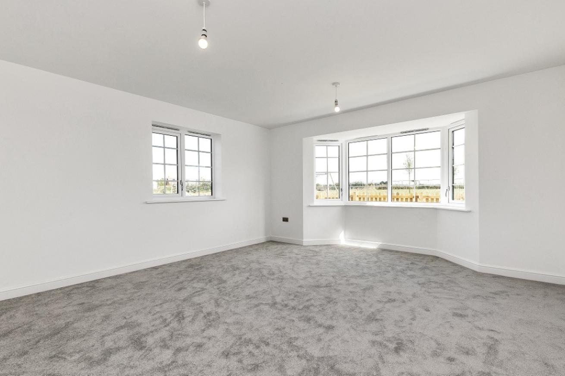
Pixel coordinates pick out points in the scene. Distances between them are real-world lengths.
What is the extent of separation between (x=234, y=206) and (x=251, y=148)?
1.32 meters

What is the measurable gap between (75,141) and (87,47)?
1.28m

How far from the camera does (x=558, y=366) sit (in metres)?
1.76

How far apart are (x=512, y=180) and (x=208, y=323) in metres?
4.00

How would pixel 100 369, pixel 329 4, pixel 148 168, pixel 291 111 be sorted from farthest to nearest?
1. pixel 291 111
2. pixel 148 168
3. pixel 329 4
4. pixel 100 369

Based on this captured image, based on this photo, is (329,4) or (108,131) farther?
(108,131)

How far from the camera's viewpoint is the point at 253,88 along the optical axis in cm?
381

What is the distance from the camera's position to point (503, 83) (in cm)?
359

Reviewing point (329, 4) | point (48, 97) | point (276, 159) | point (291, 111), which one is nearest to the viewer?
point (329, 4)

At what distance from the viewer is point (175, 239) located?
4.50 meters

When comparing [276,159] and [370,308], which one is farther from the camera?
[276,159]

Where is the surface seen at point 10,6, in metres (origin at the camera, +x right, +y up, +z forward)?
(-2.09, 1.40, 2.10)

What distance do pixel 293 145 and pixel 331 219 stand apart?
1781mm

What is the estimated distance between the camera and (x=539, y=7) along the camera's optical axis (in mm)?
2189

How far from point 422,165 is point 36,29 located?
555cm

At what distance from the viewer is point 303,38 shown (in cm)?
255

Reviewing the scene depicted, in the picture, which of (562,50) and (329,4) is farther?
(562,50)

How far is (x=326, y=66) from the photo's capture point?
3.13 metres

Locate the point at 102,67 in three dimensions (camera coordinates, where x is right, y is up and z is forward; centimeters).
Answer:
(-206, 139, 314)

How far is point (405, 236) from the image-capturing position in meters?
5.07

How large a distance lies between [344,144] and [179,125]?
3380mm

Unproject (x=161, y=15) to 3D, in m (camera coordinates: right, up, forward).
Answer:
(-0.98, 1.40, 2.22)

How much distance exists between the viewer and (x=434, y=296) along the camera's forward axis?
2.92 m
